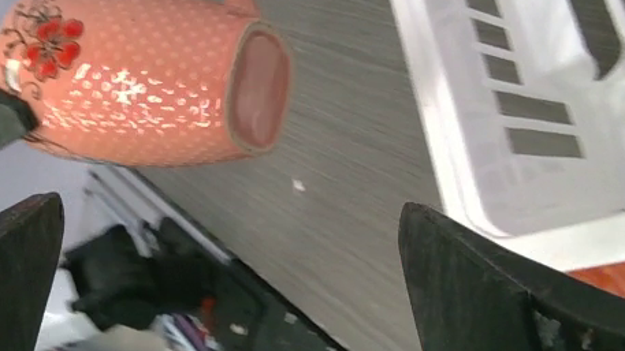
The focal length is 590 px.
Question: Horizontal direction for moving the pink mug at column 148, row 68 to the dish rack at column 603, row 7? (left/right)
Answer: right

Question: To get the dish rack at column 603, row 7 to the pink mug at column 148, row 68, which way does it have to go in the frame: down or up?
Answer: down

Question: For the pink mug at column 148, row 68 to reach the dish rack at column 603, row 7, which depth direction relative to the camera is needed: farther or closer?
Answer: farther

